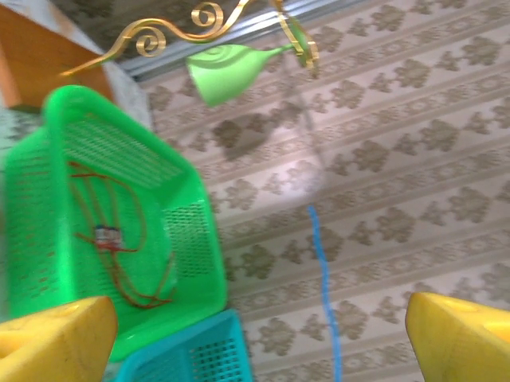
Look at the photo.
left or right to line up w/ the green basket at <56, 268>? Left.
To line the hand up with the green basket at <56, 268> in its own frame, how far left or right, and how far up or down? 14.8 centimeters to the left, 7.6 centimeters down.
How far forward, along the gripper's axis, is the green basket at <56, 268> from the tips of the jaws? 11.3 centimeters.
